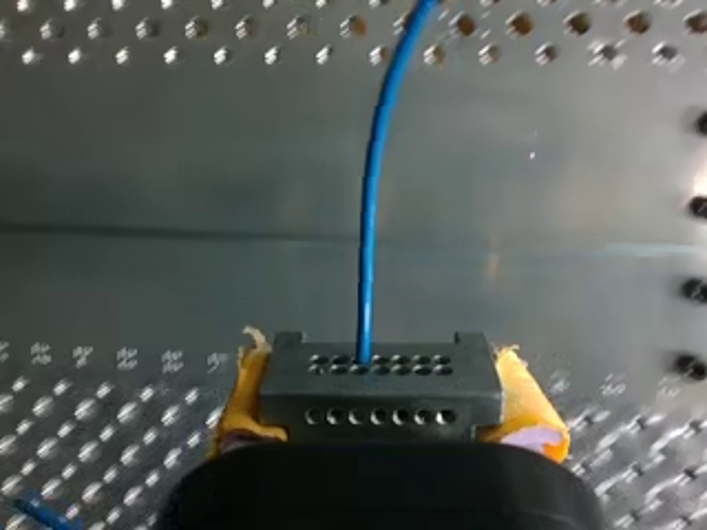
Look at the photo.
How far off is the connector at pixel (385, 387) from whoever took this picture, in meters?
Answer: ~0.108 m.
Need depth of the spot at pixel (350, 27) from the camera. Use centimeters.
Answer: ~24.8 cm.
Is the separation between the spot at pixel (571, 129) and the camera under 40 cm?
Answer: Yes.
